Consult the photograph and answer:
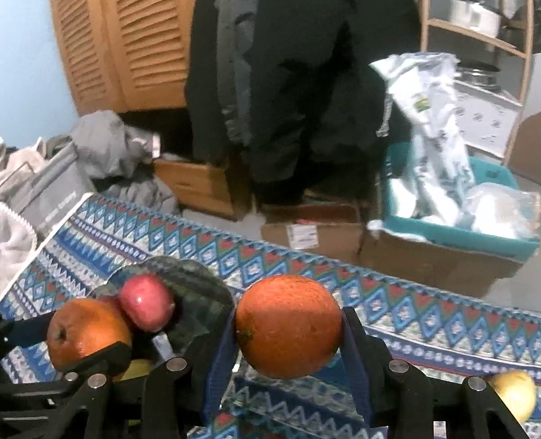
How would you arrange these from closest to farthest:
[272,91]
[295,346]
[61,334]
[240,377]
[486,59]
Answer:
[295,346], [61,334], [240,377], [272,91], [486,59]

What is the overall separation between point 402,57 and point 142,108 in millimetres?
762

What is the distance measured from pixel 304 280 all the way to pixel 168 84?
771mm

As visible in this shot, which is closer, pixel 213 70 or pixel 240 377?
pixel 240 377

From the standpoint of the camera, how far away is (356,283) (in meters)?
0.307

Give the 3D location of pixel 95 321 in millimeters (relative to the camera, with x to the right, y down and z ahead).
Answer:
(-106, 57, 131)

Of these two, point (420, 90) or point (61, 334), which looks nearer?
point (61, 334)

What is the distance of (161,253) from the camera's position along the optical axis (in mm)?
403

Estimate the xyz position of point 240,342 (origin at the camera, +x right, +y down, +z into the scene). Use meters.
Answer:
(-0.012, 0.049, 0.100)

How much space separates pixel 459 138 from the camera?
0.495m

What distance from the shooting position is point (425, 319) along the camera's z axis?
270mm

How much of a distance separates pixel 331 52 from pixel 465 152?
37.4cm

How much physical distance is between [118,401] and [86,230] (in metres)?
0.522

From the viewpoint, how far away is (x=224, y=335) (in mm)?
89

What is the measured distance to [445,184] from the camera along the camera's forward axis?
1.495 feet

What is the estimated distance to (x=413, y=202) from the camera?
500 mm

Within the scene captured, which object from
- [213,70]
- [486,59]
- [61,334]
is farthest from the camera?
[486,59]

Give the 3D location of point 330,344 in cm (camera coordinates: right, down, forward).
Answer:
(2.2, 4.7, 9.4)

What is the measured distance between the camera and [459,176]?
44.3 centimetres

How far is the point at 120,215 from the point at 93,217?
0.081 m

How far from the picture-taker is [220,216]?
0.977m

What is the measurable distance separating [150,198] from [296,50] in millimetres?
701

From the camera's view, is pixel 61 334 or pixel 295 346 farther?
pixel 61 334
